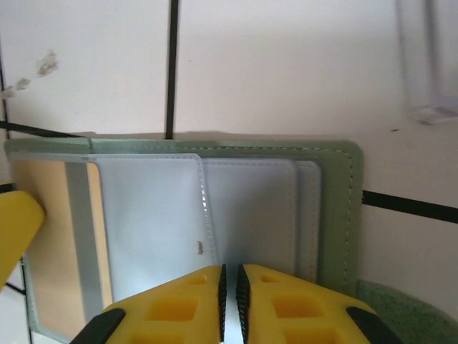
- how far ahead along the gripper direction is the tan credit card @ (49, 215)
- Looking down the gripper's axis, the fingertips are behind the tan credit card @ (49, 215) by 40 millimeters.
- does the gripper need to shift left to line up with the sage-green card holder @ (333, 208)
True or false?
- False
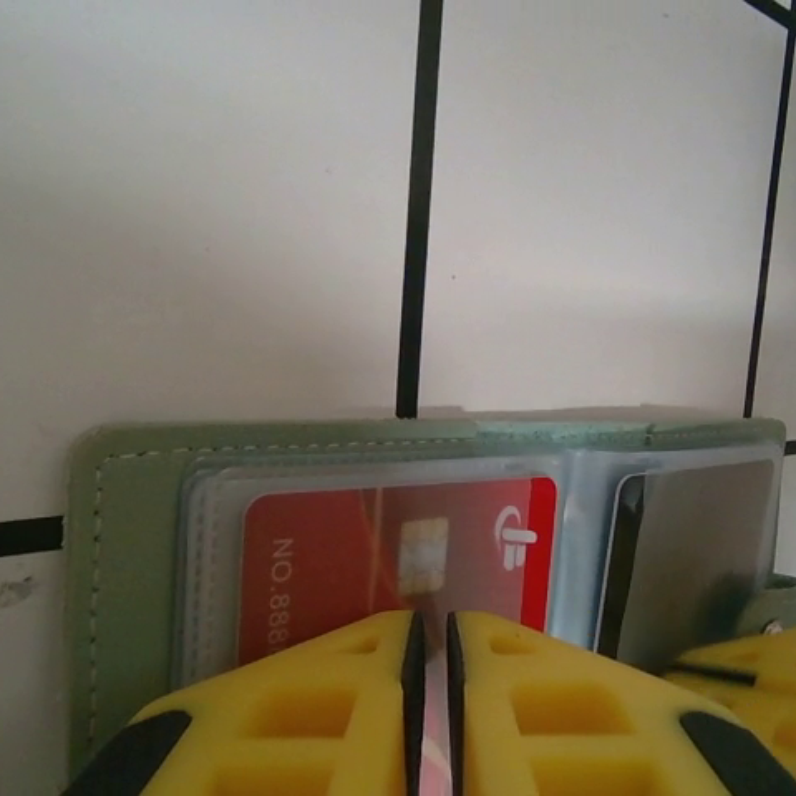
- does the gripper need to shift left to line up with the flat sage-green folding card holder @ (121, 549)
True or false?
- True
